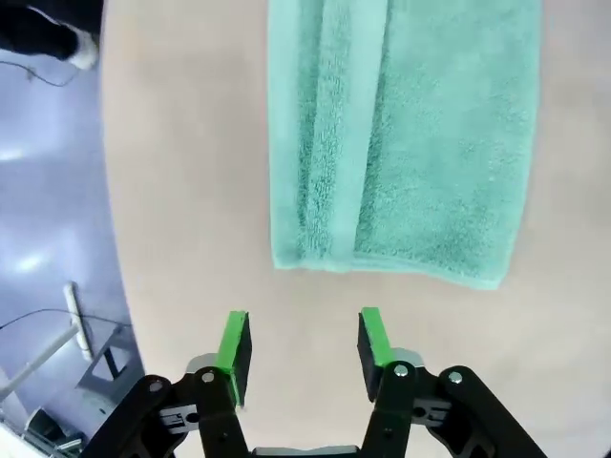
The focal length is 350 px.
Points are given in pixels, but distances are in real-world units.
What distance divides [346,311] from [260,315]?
2.61 inches

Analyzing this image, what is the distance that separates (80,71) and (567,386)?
5.539 ft

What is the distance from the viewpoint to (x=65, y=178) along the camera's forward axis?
1302mm

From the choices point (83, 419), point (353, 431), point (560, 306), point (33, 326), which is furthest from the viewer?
point (83, 419)

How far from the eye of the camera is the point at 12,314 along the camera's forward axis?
175.3cm

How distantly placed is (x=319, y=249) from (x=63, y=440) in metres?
3.226

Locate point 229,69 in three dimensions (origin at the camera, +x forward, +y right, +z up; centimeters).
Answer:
(20.0, -4.8, 10.5)

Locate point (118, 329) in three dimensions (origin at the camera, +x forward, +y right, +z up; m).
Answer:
(1.539, -0.939, -0.481)

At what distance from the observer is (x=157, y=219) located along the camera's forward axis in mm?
248

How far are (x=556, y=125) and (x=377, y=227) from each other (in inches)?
5.56

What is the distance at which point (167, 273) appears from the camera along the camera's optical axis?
26.3 centimetres

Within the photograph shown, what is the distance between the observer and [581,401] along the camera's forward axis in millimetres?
244

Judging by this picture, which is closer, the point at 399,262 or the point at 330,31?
the point at 330,31

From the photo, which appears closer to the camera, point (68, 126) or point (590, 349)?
point (590, 349)

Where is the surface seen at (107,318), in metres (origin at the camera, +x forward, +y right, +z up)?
(1.545, -1.009, -0.428)

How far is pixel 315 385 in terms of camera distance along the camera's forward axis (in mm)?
279

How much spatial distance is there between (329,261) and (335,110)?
0.100 m

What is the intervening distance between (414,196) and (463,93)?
0.236 feet

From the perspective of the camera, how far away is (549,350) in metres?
0.231

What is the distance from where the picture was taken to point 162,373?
1.016 ft

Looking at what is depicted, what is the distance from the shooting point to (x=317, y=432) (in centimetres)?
30.3

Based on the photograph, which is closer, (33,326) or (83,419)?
(33,326)

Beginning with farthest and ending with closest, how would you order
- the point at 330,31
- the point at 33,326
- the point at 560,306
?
the point at 33,326, the point at 560,306, the point at 330,31
